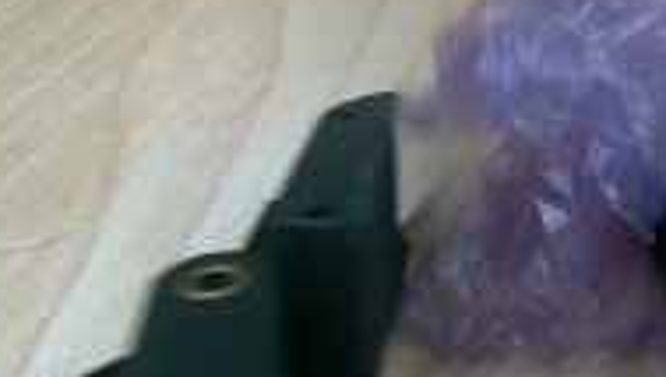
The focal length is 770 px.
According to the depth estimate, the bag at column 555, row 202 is 8.9 cm from the camera.
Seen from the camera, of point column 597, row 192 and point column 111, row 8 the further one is point column 111, row 8.
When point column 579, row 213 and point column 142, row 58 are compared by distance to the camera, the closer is point column 579, row 213.
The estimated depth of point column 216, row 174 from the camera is 12.1 cm.
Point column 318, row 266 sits 7.5 cm from the camera.
